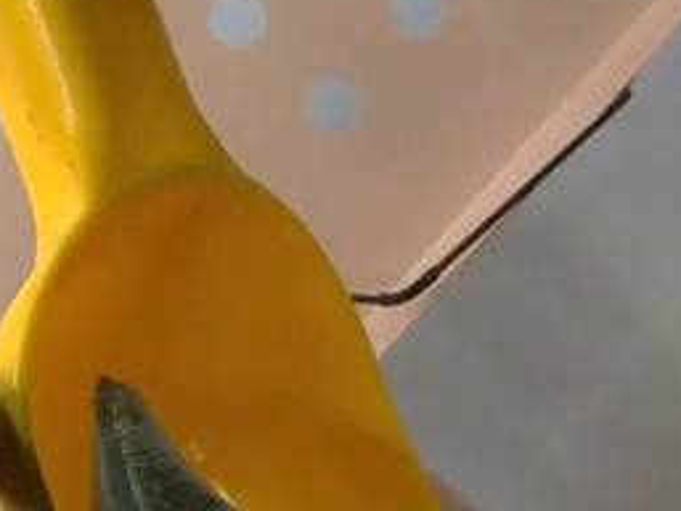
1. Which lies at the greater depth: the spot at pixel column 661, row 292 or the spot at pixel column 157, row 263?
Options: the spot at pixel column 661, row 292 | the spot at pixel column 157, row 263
the spot at pixel column 661, row 292
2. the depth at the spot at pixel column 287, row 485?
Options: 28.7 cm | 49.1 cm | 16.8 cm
16.8 cm
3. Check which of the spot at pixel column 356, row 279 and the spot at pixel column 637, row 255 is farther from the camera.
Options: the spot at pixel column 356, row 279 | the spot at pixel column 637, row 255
the spot at pixel column 637, row 255
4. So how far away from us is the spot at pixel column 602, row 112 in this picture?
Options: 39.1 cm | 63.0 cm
39.1 cm
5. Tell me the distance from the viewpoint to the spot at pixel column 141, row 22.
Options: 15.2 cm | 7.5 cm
15.2 cm
